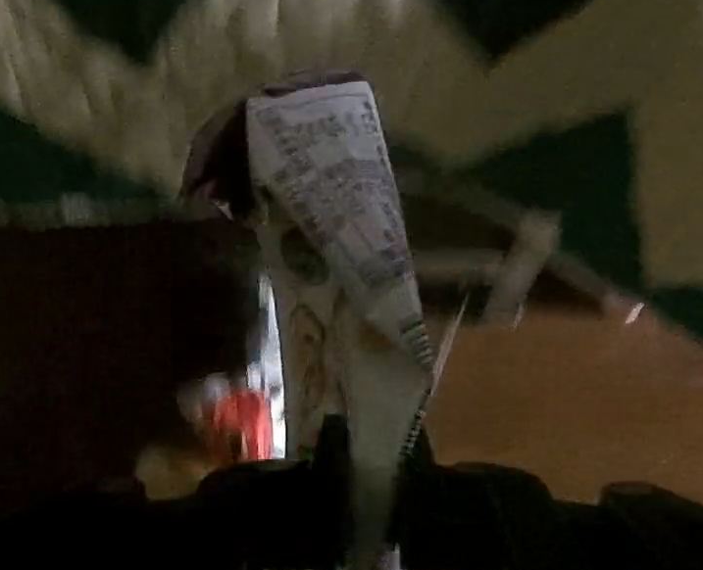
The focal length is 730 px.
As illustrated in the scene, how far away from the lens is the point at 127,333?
1.816 feet

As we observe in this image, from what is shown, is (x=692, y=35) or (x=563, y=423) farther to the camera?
(x=563, y=423)

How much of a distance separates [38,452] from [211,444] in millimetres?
144

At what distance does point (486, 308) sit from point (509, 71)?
0.943 ft

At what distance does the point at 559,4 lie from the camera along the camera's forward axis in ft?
0.850

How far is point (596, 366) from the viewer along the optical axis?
0.564 metres

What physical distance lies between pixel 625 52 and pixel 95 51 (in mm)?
215

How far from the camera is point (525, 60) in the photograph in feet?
0.947

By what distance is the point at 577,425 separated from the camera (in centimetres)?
54.5

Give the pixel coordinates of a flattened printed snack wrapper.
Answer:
(336, 195)

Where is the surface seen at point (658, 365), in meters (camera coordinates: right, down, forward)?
(0.253, 0.068, 0.565)

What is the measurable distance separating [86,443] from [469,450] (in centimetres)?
29.0

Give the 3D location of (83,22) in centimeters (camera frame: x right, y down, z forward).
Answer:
(-10.5, -10.1, 25.7)

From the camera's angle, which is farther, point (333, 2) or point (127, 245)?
point (127, 245)

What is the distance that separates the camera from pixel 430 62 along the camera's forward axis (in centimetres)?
28.8

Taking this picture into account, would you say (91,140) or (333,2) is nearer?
(333,2)

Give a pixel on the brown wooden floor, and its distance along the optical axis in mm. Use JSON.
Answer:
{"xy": [684, 410], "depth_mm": 550}

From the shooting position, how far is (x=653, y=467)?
20.96 inches

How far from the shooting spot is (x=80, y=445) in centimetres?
52.2
